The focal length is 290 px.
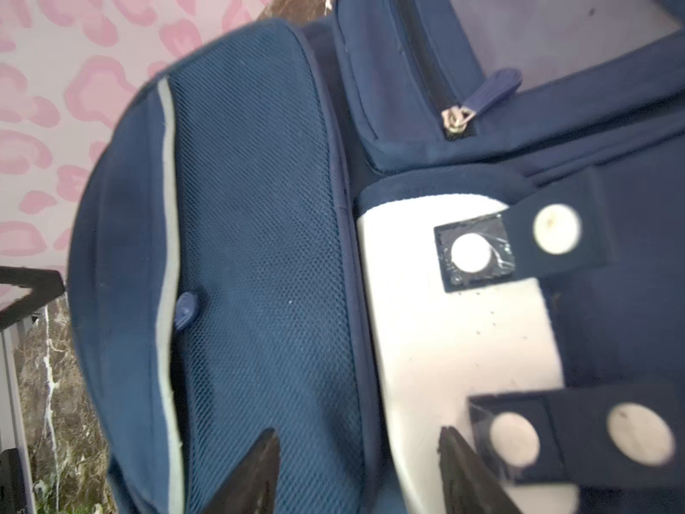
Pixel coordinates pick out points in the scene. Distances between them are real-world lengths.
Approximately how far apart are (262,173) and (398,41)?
3.65 inches

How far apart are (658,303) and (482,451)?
7.8cm

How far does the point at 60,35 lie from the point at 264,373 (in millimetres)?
492

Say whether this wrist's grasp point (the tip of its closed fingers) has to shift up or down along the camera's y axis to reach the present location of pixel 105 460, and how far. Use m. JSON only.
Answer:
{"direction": "down", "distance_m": 0.141}

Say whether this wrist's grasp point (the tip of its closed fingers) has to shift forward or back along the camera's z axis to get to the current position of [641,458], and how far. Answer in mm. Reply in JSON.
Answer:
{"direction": "back", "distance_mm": 20}

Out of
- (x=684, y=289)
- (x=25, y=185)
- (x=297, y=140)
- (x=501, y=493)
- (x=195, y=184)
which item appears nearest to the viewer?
(x=501, y=493)

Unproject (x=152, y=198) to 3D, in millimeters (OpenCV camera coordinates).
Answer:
(-113, -33, 178)

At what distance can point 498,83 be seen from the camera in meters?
0.125

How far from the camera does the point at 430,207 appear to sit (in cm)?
11.5

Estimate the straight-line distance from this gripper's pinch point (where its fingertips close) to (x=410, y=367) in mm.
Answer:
28

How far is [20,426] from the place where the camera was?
0.379 meters

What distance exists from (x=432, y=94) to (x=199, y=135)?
0.133 m

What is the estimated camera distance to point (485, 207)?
10.7cm

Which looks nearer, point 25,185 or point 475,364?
point 475,364

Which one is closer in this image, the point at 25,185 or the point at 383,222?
the point at 383,222

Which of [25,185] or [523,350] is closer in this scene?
[523,350]

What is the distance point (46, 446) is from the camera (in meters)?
0.348

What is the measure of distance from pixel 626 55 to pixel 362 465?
188 millimetres

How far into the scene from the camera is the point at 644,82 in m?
0.109

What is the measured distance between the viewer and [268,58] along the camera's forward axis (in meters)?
0.158

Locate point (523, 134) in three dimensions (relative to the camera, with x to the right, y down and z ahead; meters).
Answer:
(0.075, -0.047, 0.115)

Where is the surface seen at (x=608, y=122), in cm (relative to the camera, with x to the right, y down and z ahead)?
(10.6, -5.0, 10.9)

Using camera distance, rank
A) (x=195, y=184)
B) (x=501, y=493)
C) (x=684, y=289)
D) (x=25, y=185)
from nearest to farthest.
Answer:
(x=501, y=493), (x=684, y=289), (x=195, y=184), (x=25, y=185)

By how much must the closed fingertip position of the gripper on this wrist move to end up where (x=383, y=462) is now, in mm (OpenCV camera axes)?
(12, 21, 12)

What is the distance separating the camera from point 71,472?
1.044 feet

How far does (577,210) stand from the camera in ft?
0.256
